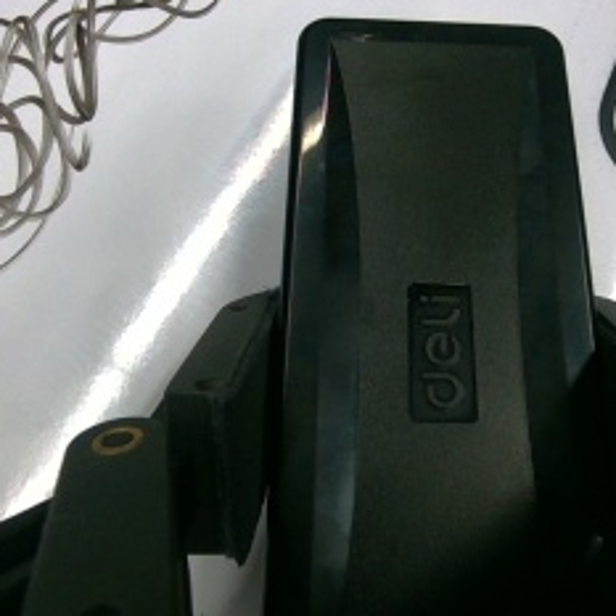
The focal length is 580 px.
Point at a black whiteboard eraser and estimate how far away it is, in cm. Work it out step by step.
Location: (429, 326)
Endpoints: (284, 318), (590, 318)
Size in the image = 590 − 284 = 306 px
True size ≈ 4.3 cm
Depth = focal length × true size / size in the image = 580 × 4.3 / 306 = 8.2 cm
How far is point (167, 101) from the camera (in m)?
0.13
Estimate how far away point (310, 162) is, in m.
0.09
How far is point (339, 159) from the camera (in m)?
0.09
